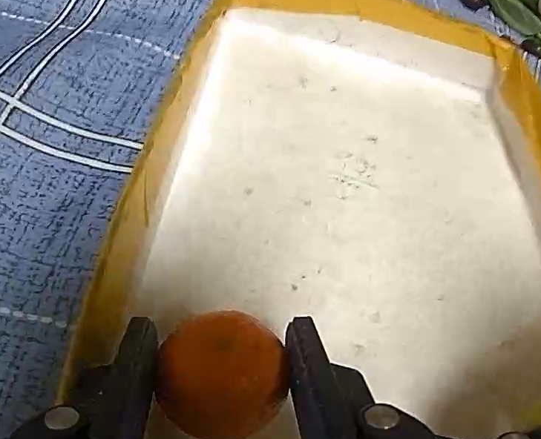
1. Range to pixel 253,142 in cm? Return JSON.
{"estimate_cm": 19.9}
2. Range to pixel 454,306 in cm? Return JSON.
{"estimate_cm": 17.3}
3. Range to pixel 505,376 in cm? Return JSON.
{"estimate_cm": 15.8}
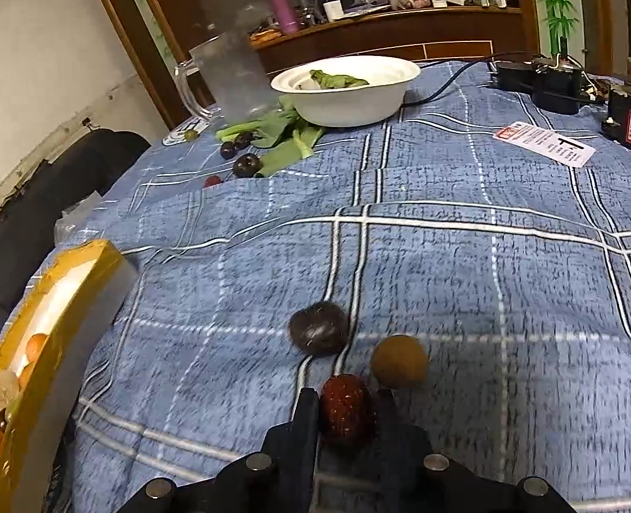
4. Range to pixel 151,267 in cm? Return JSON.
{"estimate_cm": 23.1}
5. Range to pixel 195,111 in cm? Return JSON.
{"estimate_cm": 43.6}
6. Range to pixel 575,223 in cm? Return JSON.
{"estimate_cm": 14.8}
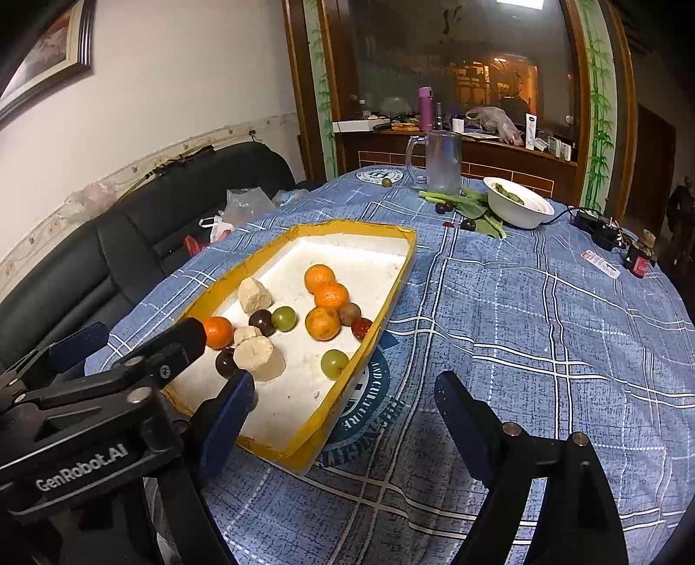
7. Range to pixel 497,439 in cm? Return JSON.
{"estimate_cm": 6.5}
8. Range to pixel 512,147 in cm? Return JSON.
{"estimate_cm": 80.0}
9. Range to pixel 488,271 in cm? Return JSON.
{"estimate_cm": 29.7}
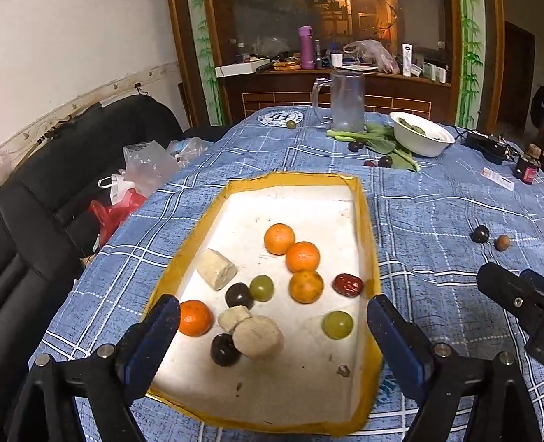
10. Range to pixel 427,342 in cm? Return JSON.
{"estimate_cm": 6.8}
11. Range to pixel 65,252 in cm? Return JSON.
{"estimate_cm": 66.3}
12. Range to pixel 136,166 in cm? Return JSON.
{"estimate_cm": 68.4}
